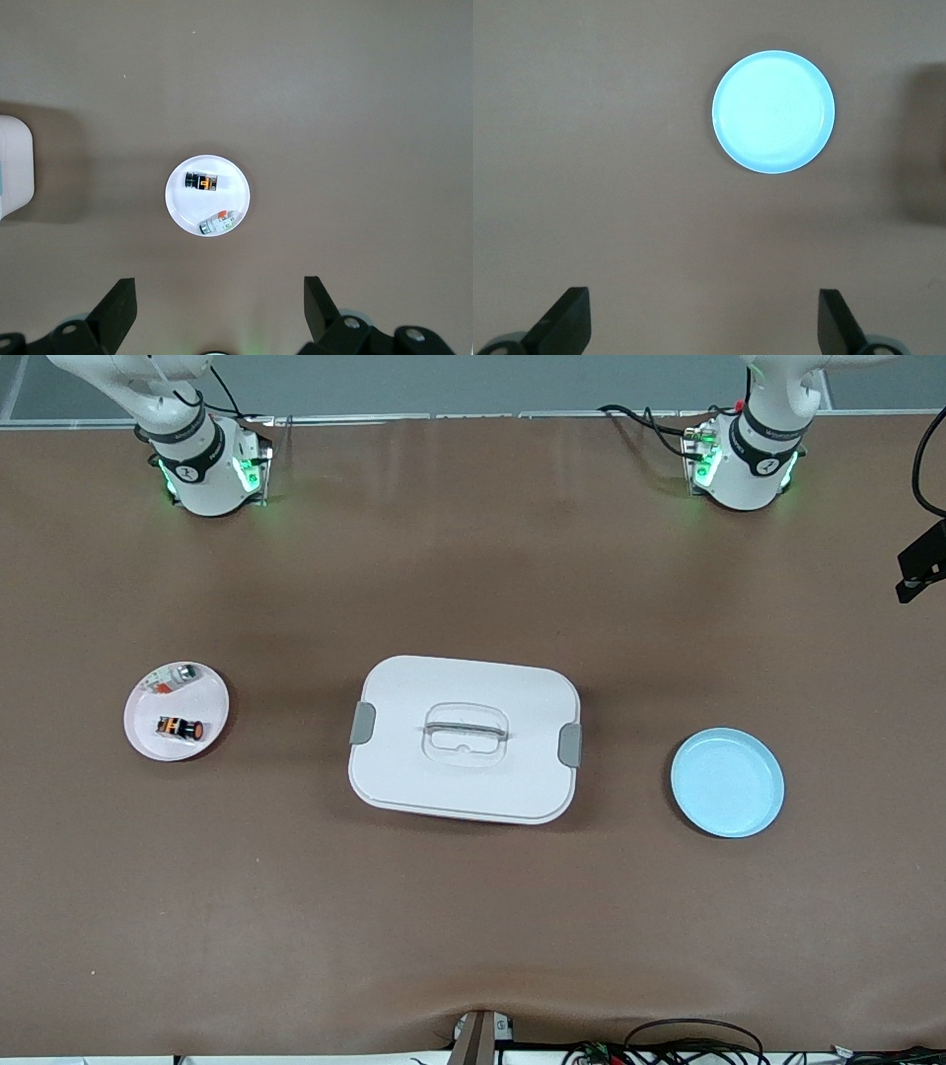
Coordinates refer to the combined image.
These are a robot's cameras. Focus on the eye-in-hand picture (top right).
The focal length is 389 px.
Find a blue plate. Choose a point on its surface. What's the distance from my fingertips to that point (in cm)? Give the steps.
Where the fingertips would meet: at (703, 310), depth ≈ 16.4 cm
Blue plate: at (773, 111), depth ≈ 60.0 cm
Ahead = object depth - fingertip depth = 60.0 - 16.4 = 43.6 cm
Right of the fingertips ≈ 8.0 cm
Down from the fingertips ≈ -14.4 cm
Total distance = √(ahead² + right² + down²) = √(43.6² + 8.0² + (-14.4)²) = 46.6 cm
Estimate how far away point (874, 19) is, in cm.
58.9
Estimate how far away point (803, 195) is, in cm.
62.1
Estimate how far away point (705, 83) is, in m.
0.602
